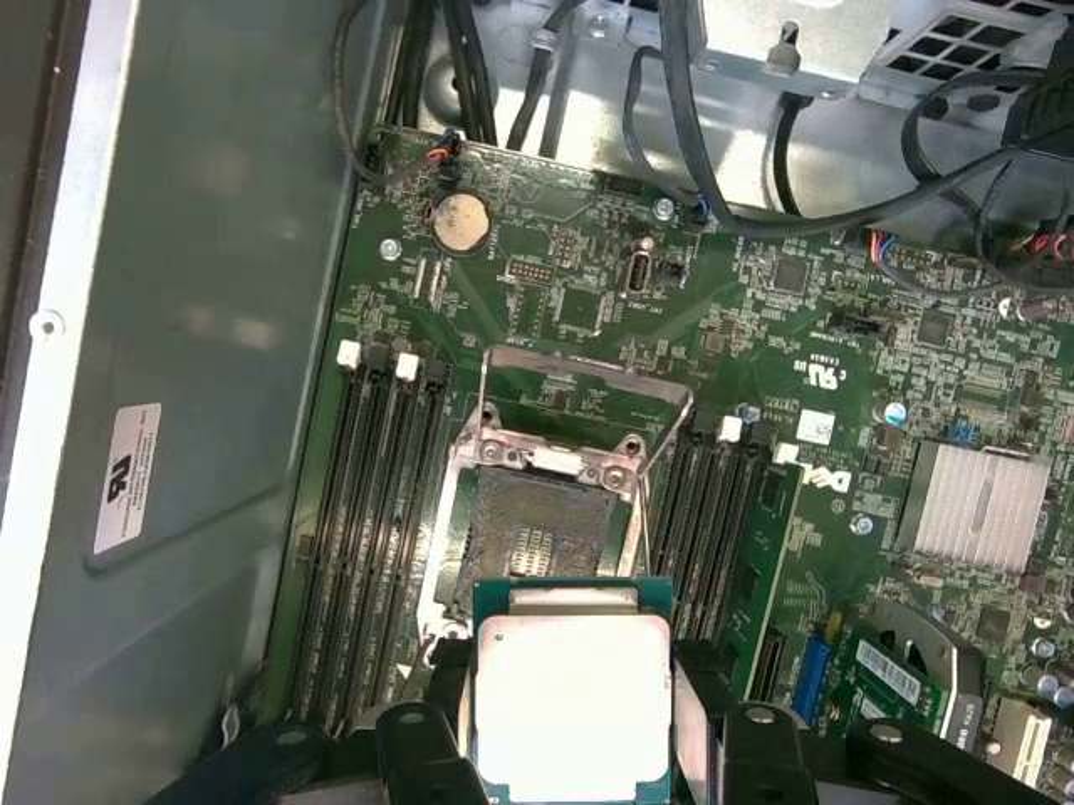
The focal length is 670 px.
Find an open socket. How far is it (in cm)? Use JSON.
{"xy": [537, 519], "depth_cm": 24.7}
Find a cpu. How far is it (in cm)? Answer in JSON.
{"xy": [574, 698], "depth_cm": 13.9}
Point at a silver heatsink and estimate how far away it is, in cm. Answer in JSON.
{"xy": [980, 502], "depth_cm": 24.3}
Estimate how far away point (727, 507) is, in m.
0.250
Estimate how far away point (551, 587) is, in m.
0.146
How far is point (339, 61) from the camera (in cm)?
19.9
